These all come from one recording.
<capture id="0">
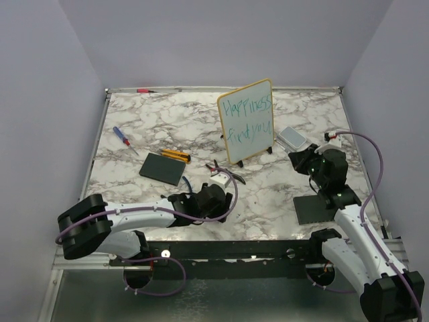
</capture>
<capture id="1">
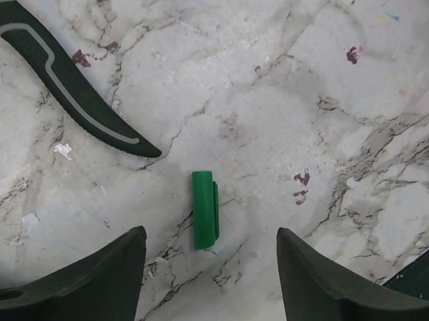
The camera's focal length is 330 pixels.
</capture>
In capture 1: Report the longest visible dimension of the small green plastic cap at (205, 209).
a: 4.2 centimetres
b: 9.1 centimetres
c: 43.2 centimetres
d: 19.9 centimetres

a: 4.2 centimetres

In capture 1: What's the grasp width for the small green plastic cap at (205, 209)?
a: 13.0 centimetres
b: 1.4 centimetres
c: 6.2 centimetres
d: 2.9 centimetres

b: 1.4 centimetres

